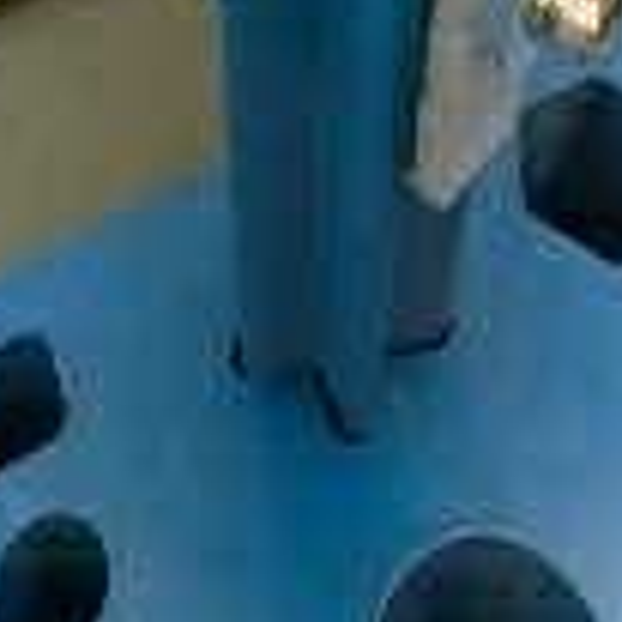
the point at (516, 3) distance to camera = 116 millimetres
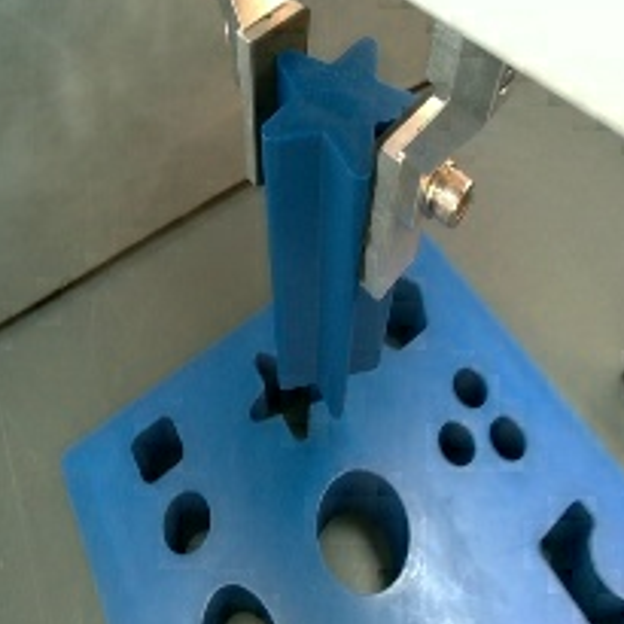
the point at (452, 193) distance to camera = 111 millimetres
